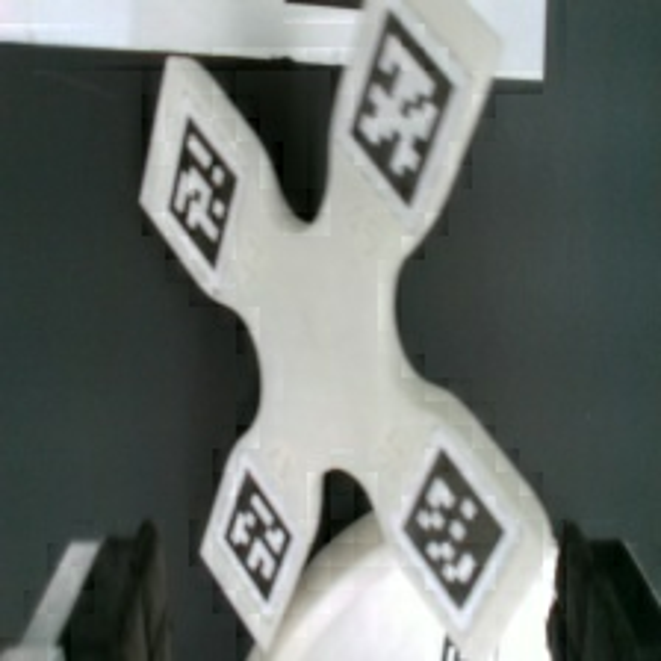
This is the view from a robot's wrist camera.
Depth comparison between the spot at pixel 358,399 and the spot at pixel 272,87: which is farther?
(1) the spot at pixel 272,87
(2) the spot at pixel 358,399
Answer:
1
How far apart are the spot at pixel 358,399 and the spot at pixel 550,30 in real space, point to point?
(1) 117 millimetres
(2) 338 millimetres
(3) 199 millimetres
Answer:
1
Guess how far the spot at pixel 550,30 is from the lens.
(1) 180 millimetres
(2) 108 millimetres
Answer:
1
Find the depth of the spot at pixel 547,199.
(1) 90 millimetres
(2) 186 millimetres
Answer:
2
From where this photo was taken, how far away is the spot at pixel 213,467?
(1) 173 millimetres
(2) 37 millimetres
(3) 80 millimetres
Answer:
1
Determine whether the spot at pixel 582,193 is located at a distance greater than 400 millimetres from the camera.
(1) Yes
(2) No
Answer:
2
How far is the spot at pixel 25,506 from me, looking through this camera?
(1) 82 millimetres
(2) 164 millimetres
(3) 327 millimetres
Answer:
2
